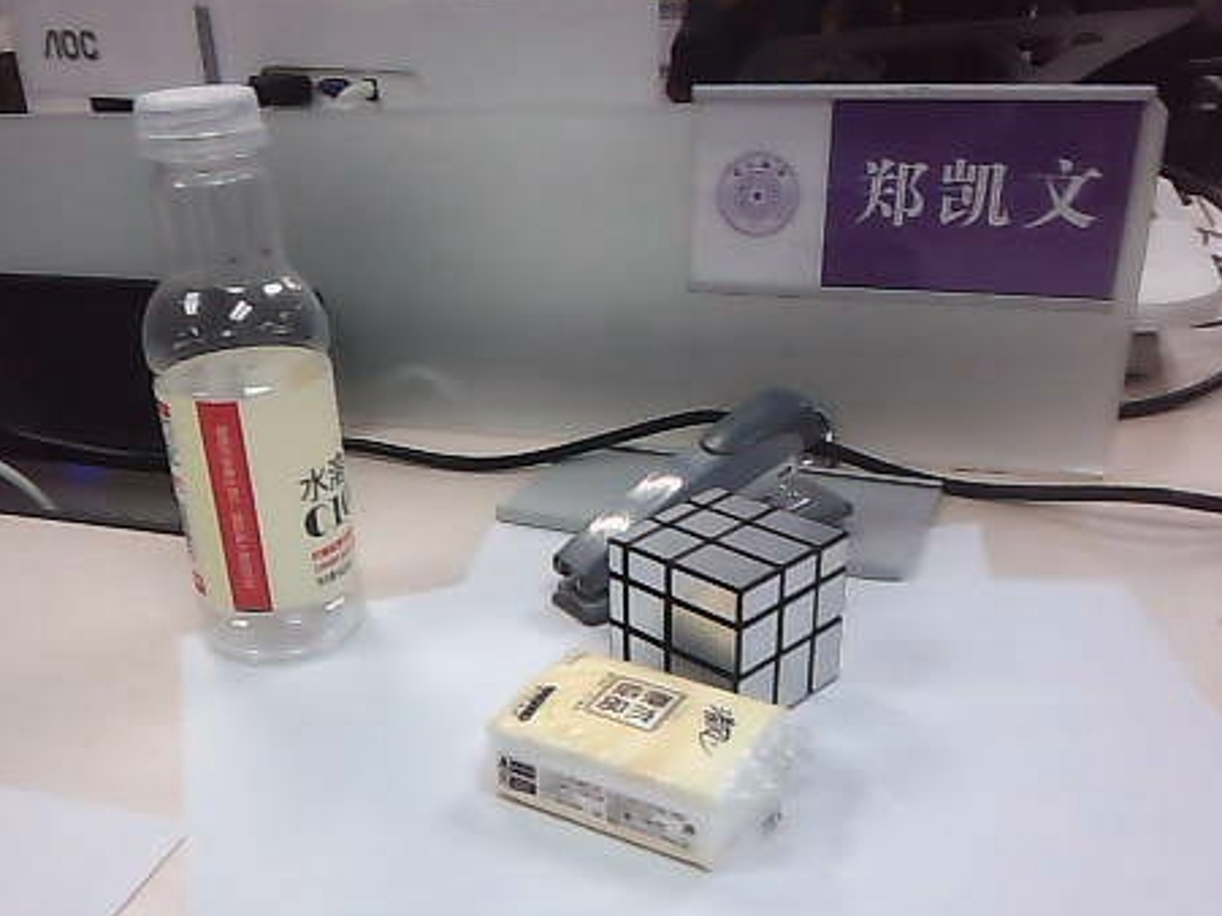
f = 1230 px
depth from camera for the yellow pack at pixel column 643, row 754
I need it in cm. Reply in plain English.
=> The yellow pack at pixel column 643, row 754 has a depth from the camera of 35.7 cm.
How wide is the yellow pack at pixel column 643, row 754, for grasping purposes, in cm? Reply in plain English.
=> The yellow pack at pixel column 643, row 754 is approximately 5.5 cm in width.
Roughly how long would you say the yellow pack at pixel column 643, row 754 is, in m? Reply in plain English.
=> Taking its longest dimension, the yellow pack at pixel column 643, row 754 measures about 0.086 m.
